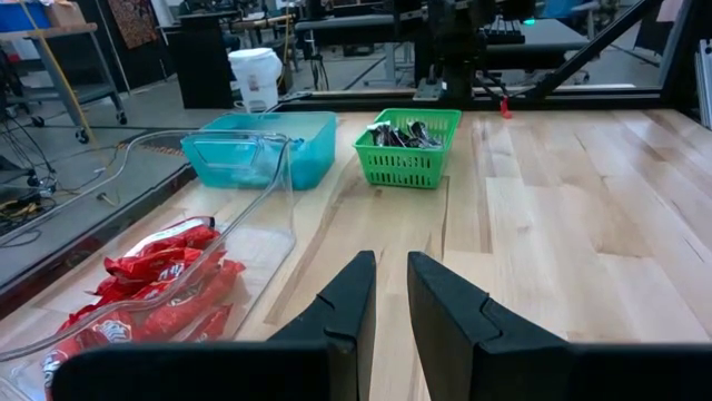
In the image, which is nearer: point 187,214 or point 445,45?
point 187,214

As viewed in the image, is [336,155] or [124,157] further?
[124,157]

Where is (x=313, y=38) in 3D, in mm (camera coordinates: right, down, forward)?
(-137, -492, 1070)

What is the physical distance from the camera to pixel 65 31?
3223mm

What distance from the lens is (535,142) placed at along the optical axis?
1.747 ft

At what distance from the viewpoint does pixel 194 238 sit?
34.8 centimetres

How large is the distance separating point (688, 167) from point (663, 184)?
0.064 metres

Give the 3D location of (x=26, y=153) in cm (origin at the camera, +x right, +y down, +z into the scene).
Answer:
(-294.8, -44.6, 315.7)

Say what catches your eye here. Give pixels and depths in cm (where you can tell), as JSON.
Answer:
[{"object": "teal bin", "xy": [265, 152], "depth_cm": 44.1}, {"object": "clear bin", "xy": [267, 189]}, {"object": "green basket", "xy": [407, 150], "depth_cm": 40.6}]

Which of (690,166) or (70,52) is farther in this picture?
(70,52)

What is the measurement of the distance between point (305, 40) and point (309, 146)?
800mm

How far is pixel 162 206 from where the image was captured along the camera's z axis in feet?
1.501

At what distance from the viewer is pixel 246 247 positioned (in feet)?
1.196

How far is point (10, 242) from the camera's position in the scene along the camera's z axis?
2.109 m

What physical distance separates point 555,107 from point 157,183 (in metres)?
0.667

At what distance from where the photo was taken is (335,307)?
70 mm

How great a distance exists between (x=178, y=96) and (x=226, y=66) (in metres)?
1.285

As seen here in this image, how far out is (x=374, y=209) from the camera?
41.0cm
